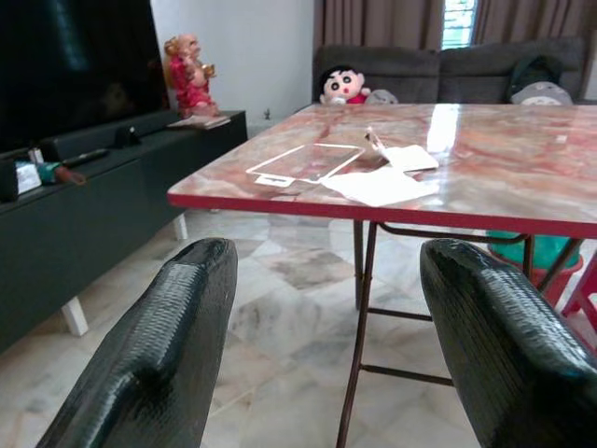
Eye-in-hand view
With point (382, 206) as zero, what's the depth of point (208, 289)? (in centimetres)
-35.9 cm
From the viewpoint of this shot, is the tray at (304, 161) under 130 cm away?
Yes
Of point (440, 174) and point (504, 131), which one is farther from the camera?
Point (504, 131)
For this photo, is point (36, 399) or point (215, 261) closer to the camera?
Point (215, 261)
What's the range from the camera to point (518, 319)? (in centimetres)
6.1 cm
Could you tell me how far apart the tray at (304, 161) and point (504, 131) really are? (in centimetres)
45.7 cm
